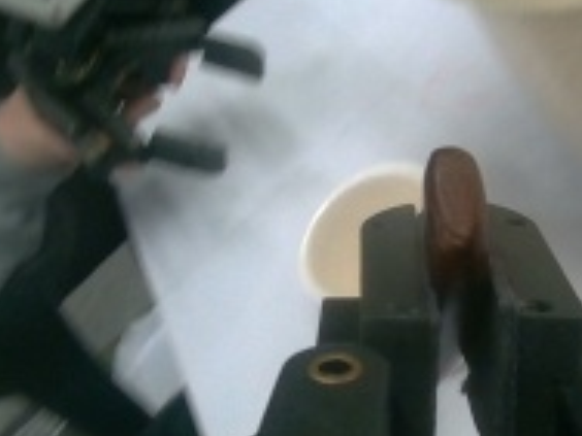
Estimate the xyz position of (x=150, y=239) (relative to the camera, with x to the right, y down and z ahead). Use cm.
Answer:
(-9.3, 1.5, 47.4)

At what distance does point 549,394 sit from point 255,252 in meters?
0.331

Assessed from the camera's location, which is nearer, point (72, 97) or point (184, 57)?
point (72, 97)

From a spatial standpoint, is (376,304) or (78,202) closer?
(376,304)

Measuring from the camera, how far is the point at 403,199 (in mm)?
264

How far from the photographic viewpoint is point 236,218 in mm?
430

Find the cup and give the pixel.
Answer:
(348, 236)

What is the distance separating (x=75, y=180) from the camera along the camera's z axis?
54.0 centimetres

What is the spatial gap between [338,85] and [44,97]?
0.176m

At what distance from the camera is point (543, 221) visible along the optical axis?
28.8 centimetres

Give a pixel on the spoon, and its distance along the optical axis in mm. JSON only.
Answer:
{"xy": [450, 205], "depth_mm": 91}

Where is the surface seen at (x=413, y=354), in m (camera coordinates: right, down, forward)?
(0.014, 0.016, 0.078)

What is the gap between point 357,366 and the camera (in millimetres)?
71

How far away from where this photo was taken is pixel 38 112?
15.60 inches

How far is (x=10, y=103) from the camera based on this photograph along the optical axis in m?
0.440

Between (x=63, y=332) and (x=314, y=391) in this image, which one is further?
(x=63, y=332)

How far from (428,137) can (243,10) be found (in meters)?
0.282

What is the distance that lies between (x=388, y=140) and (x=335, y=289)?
147 millimetres

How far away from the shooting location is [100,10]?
0.398 meters
